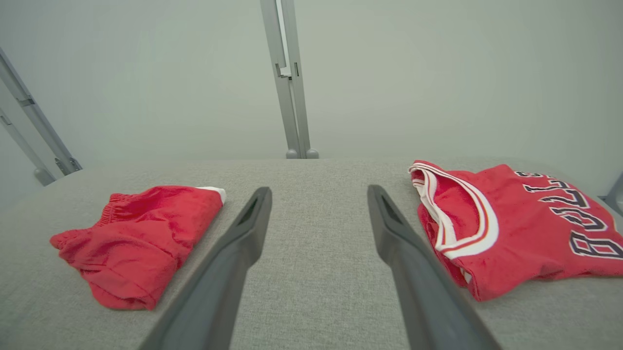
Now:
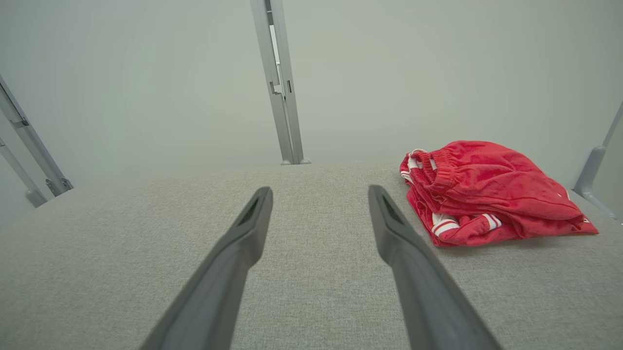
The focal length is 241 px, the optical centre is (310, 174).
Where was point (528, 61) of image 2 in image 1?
[572, 48]
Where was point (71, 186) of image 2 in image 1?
[79, 166]
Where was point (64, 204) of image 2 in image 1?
[57, 193]
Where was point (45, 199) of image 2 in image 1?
[53, 178]
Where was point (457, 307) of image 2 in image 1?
on the gripper
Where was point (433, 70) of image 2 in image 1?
[461, 54]
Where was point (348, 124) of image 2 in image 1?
[360, 112]
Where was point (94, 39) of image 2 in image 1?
[91, 14]
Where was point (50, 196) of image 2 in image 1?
[59, 175]
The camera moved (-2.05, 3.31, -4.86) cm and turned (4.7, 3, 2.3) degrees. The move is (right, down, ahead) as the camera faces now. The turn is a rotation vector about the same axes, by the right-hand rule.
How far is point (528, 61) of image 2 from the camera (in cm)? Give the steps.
Same point in image 1: (572, 48)
Lens distortion: too large to triangulate
Estimated depth ≈ 62.4 cm
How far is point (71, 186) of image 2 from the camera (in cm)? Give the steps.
Same point in image 1: (79, 166)
Lens distortion: too large to triangulate
Estimated depth ≈ 100.4 cm
